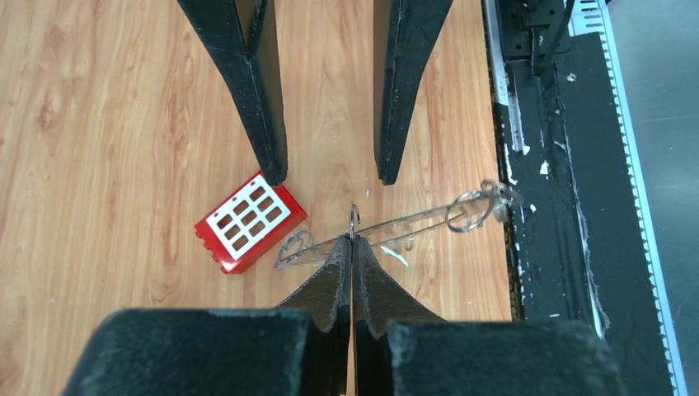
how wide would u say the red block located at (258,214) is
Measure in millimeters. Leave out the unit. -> 68
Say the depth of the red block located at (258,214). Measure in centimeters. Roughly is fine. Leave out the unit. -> 36
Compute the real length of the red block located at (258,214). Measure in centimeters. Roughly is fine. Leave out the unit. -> 10
